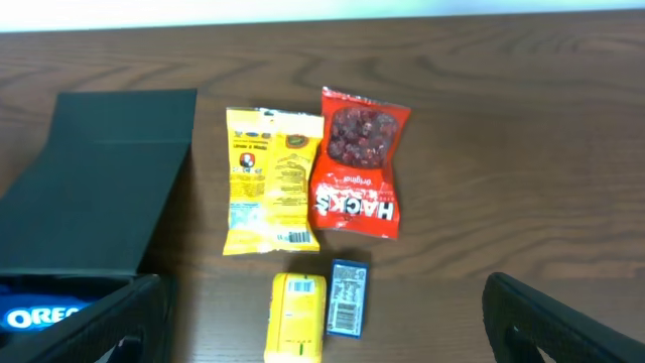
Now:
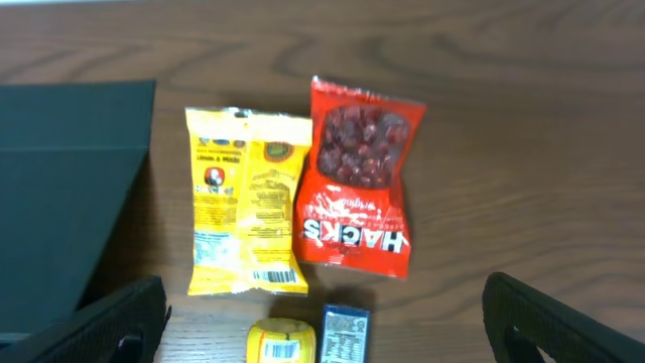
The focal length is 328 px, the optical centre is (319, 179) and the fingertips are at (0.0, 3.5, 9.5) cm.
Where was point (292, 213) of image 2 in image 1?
[308, 189]
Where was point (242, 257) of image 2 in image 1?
[268, 221]
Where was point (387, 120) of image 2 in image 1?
[380, 119]
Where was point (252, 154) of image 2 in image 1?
[276, 143]
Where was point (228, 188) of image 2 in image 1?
[257, 168]
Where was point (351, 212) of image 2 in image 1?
[353, 187]
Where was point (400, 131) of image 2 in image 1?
[391, 127]
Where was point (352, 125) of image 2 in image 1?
[354, 122]
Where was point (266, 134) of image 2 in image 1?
[287, 129]
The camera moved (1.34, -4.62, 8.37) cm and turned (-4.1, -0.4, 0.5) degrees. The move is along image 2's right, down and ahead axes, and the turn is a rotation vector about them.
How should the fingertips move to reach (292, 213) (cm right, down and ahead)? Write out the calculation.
Same point in image 1: (308, 189)
Lens distortion: small
Corrected for the turn = (308, 189) rotated by (4.1, 0.4, -0.5) degrees = (310, 166)
Shift in y = 166 - 213 = -47 px
Pixels from centre = 166 - 179 = -13 px
Depth = (focal length × move down - pixels from centre × move ahead) / shift = (328 × (-4.62) - (-13) × 8.37) / (-47) = (-1515.36 - (-108.81)) / (-47) = -1406.55 / (-47) = 29.9 cm
Right of the camera = (x - centre x) × depth / focal length = (292 - 319) × 29.9 / 328 = -2.5 cm
Down from the camera = (y - centre y) × depth / focal length = (213 - 179) × 29.9 / 328 = 3.1 cm
Offset = (right, down, depth) - fingertips = (-2.5, 3.1, 29.9) - (0.0, 3.5, 9.5) = (-2.5, -0.4, 20.4) cm
If I closed now, would that point be between the fingertips? no
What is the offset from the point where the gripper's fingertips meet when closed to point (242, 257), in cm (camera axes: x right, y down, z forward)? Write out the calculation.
Same point in image 1: (268, 221)
Lens distortion: small
Corrected for the turn = (268, 221) rotated by (4.1, 0.4, -0.5) degrees = (271, 198)
Shift in y = 198 - 257 = -59 px
Pixels from centre = 198 - 179 = 19 px
Depth = (focal length × move down - pixels from centre × move ahead) / shift = (328 × (-4.62) - 19 × 8.37) / (-59) = (-1515.36 - 159.03) / (-59) = -1674.39 / (-59) = 28.4 cm
Right of the camera = (x - centre x) × depth / focal length = (242 - 319) × 28.4 / 328 = -6.7 cm
Down from the camera = (y - centre y) × depth / focal length = (257 - 179) × 28.4 / 328 = 6.8 cm
Offset = (right, down, depth) - fingertips = (-6.7, 6.8, 28.4) - (0.0, 3.5, 9.5) = (-6.7, 3.3, 18.9) cm
If I closed now, would that point be between the fingertips? no
